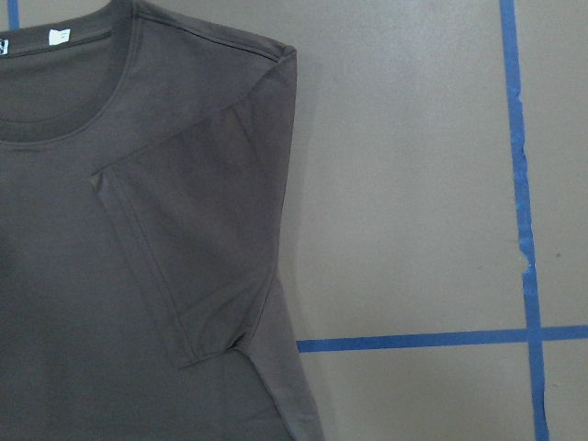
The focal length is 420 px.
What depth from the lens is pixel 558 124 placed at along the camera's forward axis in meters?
0.309

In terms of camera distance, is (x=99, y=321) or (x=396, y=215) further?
(x=99, y=321)

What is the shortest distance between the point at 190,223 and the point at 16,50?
0.707 ft

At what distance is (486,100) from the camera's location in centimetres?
31.5

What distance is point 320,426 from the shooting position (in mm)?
334

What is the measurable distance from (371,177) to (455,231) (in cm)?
7.5

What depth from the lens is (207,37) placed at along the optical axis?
0.342 metres

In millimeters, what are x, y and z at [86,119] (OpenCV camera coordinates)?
(-175, -84, 357)

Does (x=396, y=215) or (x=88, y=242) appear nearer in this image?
(x=396, y=215)

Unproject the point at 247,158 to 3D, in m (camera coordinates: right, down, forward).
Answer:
(-0.038, -0.048, 0.338)

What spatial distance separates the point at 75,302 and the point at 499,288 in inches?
13.39

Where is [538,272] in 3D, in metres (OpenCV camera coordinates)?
(0.179, 0.039, 0.312)

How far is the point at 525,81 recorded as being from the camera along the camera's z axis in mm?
311

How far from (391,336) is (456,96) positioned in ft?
0.619

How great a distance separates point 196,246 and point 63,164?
0.447ft

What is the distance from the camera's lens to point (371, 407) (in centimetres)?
32.9

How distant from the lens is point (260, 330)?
339mm

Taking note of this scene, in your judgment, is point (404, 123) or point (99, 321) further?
point (99, 321)

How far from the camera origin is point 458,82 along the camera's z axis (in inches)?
12.52

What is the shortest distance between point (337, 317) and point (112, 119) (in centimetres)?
24.6

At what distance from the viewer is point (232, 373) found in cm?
34.0
